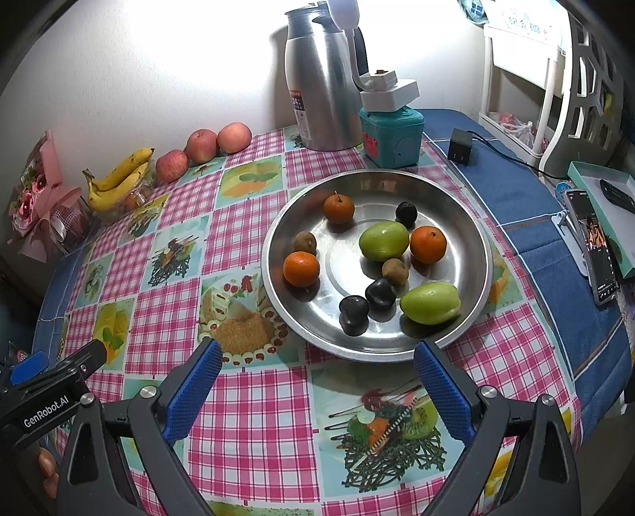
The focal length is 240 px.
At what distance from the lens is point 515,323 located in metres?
0.184

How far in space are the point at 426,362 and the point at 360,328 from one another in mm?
126

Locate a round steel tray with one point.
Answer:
[472, 238]

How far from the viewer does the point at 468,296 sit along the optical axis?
19.8 centimetres

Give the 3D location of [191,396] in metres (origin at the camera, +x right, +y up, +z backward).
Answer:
(-0.046, -0.046, -0.073)

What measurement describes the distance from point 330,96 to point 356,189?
0.175 metres

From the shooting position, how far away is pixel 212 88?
0.383 m

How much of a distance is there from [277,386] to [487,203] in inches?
13.83

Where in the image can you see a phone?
(593, 246)

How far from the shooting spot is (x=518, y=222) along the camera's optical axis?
24.8 centimetres

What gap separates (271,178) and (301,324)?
0.876 feet

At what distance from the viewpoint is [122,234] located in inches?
15.26

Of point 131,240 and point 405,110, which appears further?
point 131,240

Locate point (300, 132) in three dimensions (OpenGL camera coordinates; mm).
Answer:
(-30, 260, -397)

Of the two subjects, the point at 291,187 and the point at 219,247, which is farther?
the point at 291,187

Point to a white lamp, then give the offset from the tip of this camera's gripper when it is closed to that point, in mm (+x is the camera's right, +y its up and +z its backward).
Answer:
(390, 98), offset (94, 261, -114)

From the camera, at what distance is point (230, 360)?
8.78 inches

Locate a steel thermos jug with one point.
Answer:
[322, 83]

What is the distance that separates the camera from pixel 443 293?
0.185 meters

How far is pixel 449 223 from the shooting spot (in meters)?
0.252
